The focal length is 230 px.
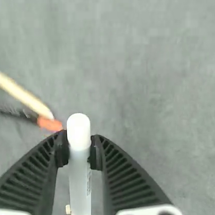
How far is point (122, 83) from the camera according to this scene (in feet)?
0.986

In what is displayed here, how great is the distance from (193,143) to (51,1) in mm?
260

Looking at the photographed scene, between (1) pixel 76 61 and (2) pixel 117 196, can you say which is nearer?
(2) pixel 117 196

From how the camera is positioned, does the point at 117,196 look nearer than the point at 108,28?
Yes

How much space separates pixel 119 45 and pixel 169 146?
5.69 inches

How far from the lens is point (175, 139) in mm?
306

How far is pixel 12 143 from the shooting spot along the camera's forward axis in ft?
0.806

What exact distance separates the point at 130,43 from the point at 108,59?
0.136 ft

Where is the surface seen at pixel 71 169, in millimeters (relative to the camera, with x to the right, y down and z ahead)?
(-21, 35, 133)

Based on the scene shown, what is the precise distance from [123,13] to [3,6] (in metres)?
0.159

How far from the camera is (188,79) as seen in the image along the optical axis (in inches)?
13.15

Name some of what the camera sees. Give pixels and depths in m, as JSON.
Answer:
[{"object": "white pen", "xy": [78, 130], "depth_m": 0.121}]

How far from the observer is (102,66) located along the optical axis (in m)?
0.297

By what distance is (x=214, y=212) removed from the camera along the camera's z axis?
0.979ft

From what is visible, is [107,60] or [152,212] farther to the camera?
[107,60]

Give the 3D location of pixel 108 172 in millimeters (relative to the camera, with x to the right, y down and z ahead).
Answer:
(0, 28, 105)

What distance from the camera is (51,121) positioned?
254mm

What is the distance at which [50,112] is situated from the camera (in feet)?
0.850
